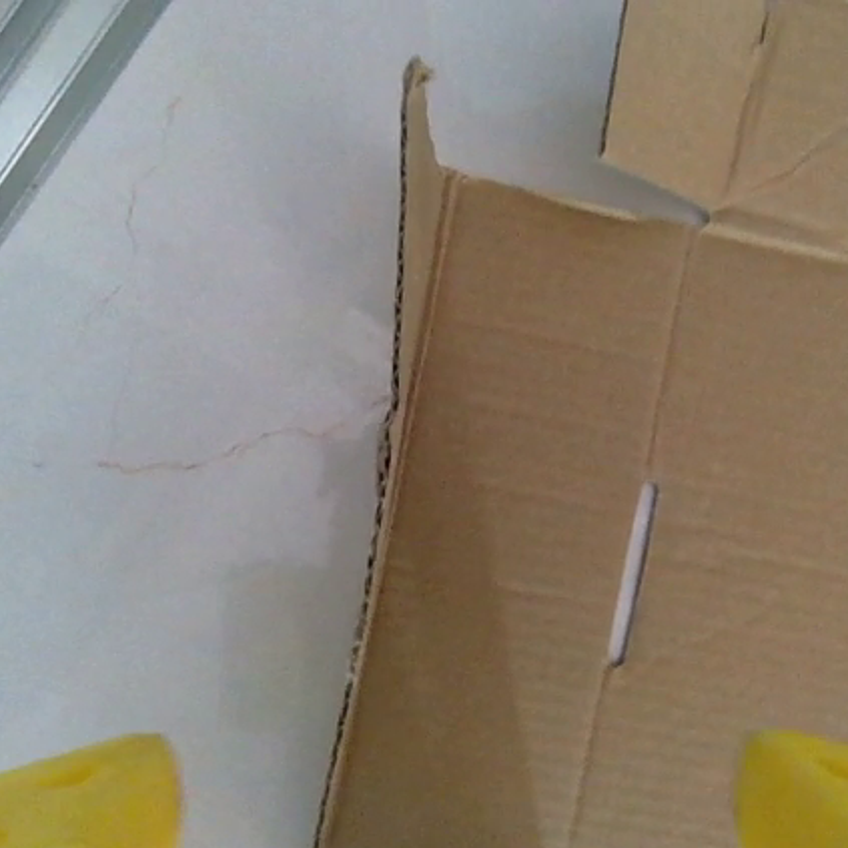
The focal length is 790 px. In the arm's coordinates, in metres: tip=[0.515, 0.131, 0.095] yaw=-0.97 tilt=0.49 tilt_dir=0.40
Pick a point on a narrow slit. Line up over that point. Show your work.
Narrow slit: at (644, 520)
Spot straight below the gripper: (418, 657)
Offset right in the image ≈ 0.048 m
Offset up in the image ≈ 0.028 m
Image right, in the arm's axes = (cos(yaw), sin(yaw)) = (cos(-0.97), sin(-0.97)) = (0.565, -0.825)
Image up, in the arm's axes = (-sin(yaw), cos(yaw)) = (0.825, 0.565)
Move = offset right × image right + offset up × image up = 0.048 × (0.565, -0.825) + 0.028 × (0.825, 0.565) = (0.050, -0.024) m
Target = tip + move = (0.515, 0.131) + (0.050, -0.024) = (0.565, 0.107) m
Distance to move = √(0.050² + (-0.024)²) = 0.055 m
Lined up to begin with (within 0.02 m)? 0.055 ≥ 0.02, so no
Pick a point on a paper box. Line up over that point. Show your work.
Paper box: at (834, 369)
Spot straight below the gripper: (418, 657)
Offset right in the image ≈ 0.091 m
Offset up in the image ≈ 0.060 m
Image right, in the arm's axes = (cos(yaw), sin(yaw)) = (cos(-0.97), sin(-0.97)) = (0.565, -0.825)
Image up, in the arm's axes = (-sin(yaw), cos(yaw)) = (0.825, 0.565)
Move = offset right × image right + offset up × image up = 0.091 × (0.565, -0.825) + 0.060 × (0.825, 0.565) = (0.101, -0.041) m
Target = tip + move = (0.515, 0.131) + (0.101, -0.041) = (0.616, 0.090) m
Distance to move = √(0.101² + (-0.041)²) = 0.109 m
Lined up to begin with (within 0.02 m)? 0.109 ≥ 0.02, so no
